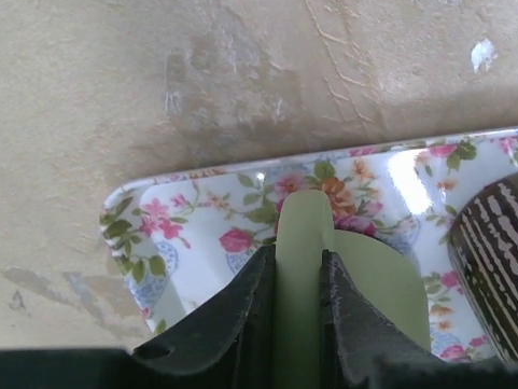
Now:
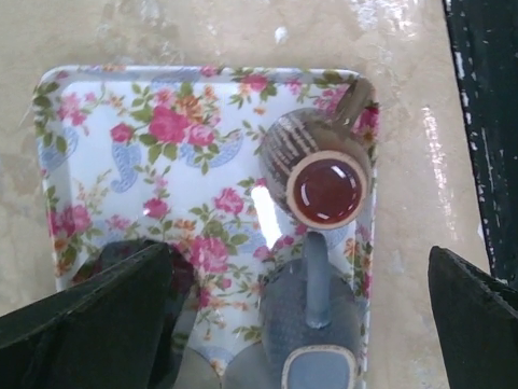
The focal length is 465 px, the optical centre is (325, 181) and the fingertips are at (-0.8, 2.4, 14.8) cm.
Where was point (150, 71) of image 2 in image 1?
[264, 166]
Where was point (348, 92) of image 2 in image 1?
out of view
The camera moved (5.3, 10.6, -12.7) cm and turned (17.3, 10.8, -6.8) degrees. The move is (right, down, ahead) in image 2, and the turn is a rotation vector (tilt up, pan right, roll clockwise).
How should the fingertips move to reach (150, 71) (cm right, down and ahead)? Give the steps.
Match in image 1: (264, 166)
Lens distortion: small
Without the rotation = (264, 166) rotated by (-17.3, -10.8, 6.8) degrees = (161, 299)
Disparity in y = 299 - 71 = 228 px
Pixels from centre = 299 - 181 = 118 px
Depth = (focal length · move down - pixels from centre · move ahead) / disparity = (465 · 10.6 - 118 · (-12.7)) / 228 = (4929 - (-1498.6)) / 228 = 6427.6 / 228 = 28.2 cm
Right of the camera = (x - centre x) · depth / focal length = (150 - 325) · 28.2 / 465 = -10.6 cm
Down from the camera = (y - centre y) · depth / focal length = (71 - 181) · 28.2 / 465 = -6.7 cm
From the fingertips = (right, down, depth) - fingertips = (-10.6, -6.7, 28.2) - (-0.8, 2.4, 14.8) = (-9.8, -9.1, 13.4) cm
Would closing now pinch that exact spot? no
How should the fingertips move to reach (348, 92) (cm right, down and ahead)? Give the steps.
Match in image 1: out of view, so can't triangulate
Estimated depth ≈ 28.9 cm
Right of the camera = (x - centre x) · depth / focal length = (348 - 325) · 28.9 / 465 = 1.4 cm
Down from the camera = (y - centre y) · depth / focal length = (92 - 181) · 28.9 / 465 = -5.5 cm
From the fingertips = (right, down, depth) - fingertips = (1.4, -5.5, 28.9) - (-0.8, 2.4, 14.8) = (2.2, -7.9, 14.1) cm
Would closing now pinch that exact spot? no
